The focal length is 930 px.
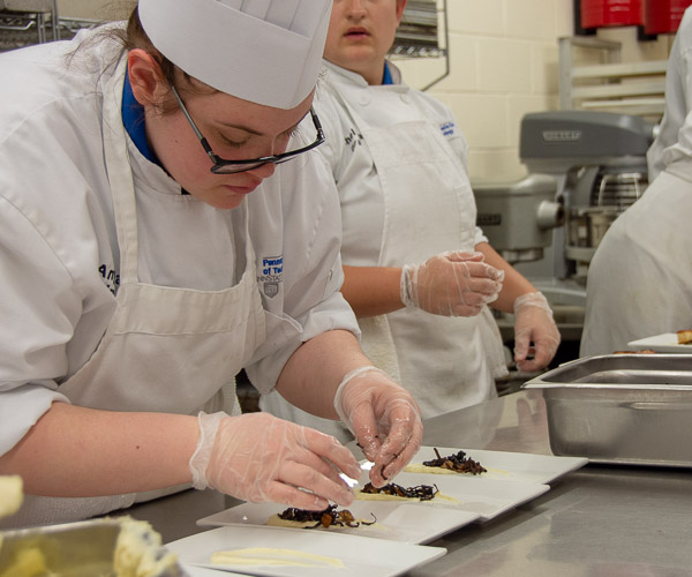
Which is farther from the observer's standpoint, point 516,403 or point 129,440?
point 516,403

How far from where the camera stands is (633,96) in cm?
458

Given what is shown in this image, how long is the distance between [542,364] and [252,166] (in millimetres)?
1156

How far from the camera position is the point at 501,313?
342 centimetres

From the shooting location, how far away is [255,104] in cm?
115

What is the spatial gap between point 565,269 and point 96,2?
2.11 m

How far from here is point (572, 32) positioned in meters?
4.40

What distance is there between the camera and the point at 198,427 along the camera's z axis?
113cm

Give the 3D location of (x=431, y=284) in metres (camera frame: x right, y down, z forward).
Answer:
(0.19, -0.01, 2.01)

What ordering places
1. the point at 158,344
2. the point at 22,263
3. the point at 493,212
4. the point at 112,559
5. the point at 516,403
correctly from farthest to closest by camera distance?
the point at 493,212 → the point at 516,403 → the point at 158,344 → the point at 22,263 → the point at 112,559

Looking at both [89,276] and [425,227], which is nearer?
[89,276]

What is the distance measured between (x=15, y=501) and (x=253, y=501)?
0.55 meters

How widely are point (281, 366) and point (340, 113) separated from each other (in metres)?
0.80

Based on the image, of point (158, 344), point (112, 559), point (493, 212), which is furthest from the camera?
point (493, 212)

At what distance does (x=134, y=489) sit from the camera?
1.11 meters

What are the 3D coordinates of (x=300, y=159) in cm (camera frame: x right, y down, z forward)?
(-7, -20, 148)

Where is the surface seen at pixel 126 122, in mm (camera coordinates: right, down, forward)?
(-289, -218, 1221)

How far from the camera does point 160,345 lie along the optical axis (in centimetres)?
126

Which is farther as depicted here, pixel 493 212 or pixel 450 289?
pixel 493 212

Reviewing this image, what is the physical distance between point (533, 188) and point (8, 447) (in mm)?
2425

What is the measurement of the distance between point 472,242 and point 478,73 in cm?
175

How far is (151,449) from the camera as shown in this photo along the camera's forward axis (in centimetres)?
110

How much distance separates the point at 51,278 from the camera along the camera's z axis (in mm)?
1076
